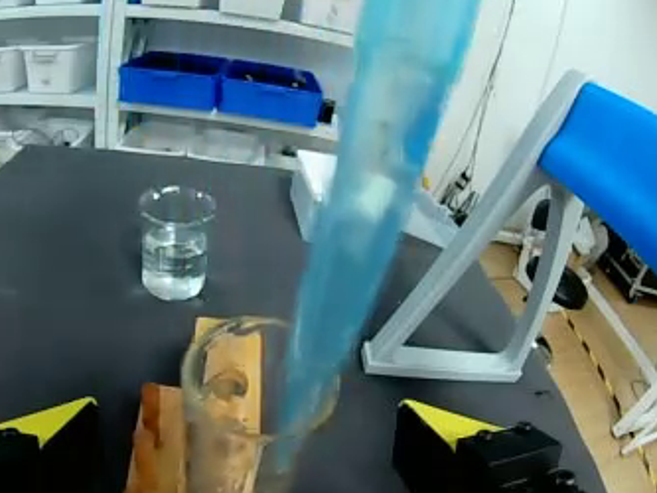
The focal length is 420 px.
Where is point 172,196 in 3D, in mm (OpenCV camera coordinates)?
(-133, -44, 340)

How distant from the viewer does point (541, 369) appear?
0.40 meters

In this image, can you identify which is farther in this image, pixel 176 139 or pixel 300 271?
pixel 176 139

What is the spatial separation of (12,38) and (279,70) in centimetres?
152.1

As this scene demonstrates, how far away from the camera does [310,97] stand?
161.7 cm

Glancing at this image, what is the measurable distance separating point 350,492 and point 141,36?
216.8cm

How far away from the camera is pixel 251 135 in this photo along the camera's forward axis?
203.8cm

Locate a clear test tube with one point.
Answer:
(237, 462)

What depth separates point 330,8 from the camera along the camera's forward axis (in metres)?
1.45

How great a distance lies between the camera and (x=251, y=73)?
6.427ft

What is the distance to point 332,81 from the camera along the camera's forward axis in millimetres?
2154

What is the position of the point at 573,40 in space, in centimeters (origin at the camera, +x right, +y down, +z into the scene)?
(169.5, -134.3, 217.6)

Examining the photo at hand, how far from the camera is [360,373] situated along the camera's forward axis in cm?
33.4

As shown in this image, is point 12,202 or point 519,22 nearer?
point 12,202

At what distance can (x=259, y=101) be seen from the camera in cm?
159.4

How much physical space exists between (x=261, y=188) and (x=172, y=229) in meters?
0.28

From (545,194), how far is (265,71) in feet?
6.63

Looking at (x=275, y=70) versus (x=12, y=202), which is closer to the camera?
(x=12, y=202)
